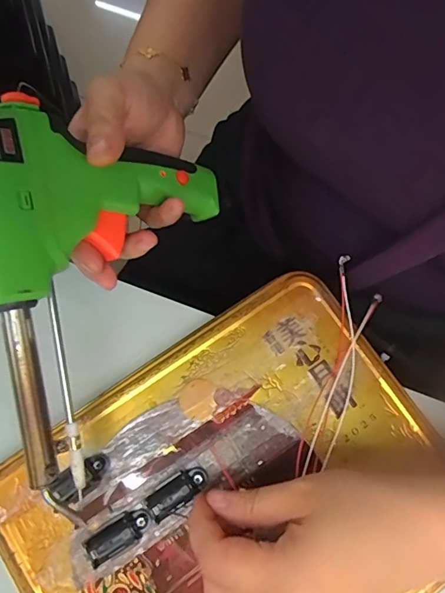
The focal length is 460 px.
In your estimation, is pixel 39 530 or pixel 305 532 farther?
pixel 39 530

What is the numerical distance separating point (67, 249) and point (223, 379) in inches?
4.66

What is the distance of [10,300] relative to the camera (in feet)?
0.64

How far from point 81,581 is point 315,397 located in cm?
16.3

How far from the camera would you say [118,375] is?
0.28m

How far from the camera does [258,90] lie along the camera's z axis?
25.0 centimetres

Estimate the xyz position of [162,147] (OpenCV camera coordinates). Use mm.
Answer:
(-37, -93, 290)

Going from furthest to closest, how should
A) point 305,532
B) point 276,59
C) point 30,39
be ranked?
point 30,39, point 276,59, point 305,532

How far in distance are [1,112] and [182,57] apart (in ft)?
0.47

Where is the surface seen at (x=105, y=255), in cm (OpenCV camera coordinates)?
(-6.2, -2.2, 24.5)

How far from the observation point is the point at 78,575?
0.25m

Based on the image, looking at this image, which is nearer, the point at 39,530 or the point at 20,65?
the point at 39,530

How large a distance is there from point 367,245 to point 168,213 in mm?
121

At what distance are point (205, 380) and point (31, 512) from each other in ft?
0.39

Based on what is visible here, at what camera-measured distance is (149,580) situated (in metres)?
0.25

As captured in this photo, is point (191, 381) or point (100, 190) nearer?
point (100, 190)

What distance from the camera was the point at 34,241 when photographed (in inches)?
7.94

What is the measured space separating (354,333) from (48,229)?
0.18 metres

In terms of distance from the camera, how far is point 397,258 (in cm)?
24.9

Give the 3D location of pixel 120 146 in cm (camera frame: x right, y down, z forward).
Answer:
(-4.9, -7.2, 22.2)

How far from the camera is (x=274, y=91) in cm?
23.9

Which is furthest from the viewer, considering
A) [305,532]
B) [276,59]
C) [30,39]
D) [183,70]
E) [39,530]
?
[30,39]

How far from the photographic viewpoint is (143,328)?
29.4 centimetres
